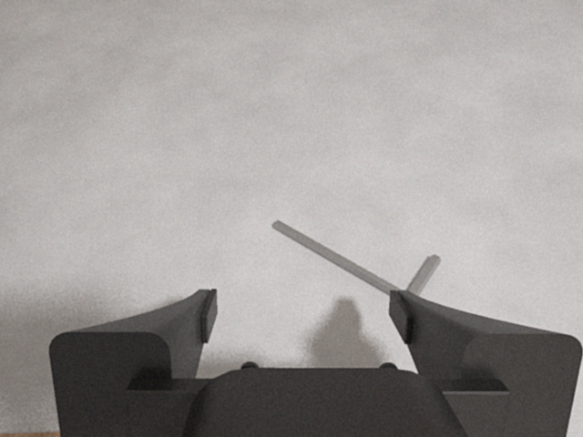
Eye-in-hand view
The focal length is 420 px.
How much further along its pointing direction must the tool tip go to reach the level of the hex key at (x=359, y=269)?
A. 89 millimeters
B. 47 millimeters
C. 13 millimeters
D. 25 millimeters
B. 47 millimeters
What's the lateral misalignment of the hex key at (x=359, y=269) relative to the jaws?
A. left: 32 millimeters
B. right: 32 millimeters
B. right: 32 millimeters
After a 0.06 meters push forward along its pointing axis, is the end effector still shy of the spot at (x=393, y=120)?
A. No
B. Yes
B. Yes
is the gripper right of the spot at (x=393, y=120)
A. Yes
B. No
B. No
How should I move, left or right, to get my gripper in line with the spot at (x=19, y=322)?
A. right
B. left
B. left
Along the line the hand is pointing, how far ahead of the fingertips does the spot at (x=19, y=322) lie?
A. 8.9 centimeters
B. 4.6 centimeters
B. 4.6 centimeters
